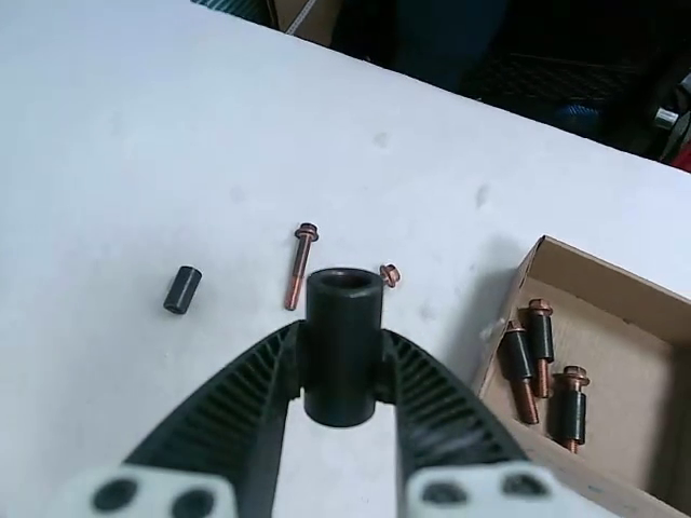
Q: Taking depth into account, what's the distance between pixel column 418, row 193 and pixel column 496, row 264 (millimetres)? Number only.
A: 95
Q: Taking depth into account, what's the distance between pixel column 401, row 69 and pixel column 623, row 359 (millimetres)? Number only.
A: 372
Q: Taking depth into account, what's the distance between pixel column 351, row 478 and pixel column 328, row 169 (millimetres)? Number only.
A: 265
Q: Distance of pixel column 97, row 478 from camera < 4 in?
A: Yes
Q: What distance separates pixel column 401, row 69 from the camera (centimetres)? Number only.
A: 54.9
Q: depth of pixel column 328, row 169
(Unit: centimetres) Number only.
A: 45.5
